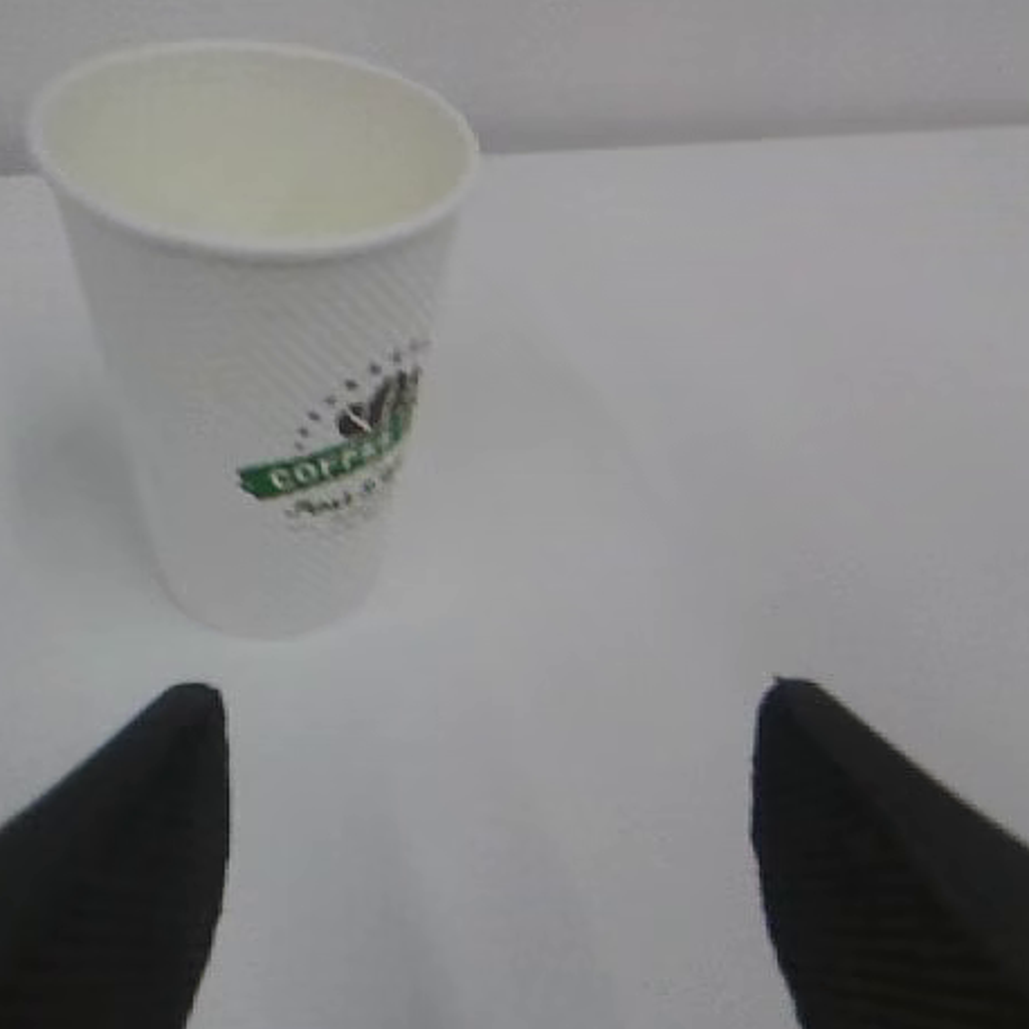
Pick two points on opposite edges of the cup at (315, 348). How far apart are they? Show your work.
Physical size ≈ 12.2 cm
Edges: (221, 43), (381, 558)
Size in the image = √((381 − 221)² + (558 − 43)²) = 539 px
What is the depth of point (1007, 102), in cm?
59.4
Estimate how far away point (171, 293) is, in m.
0.19
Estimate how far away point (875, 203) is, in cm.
49.3
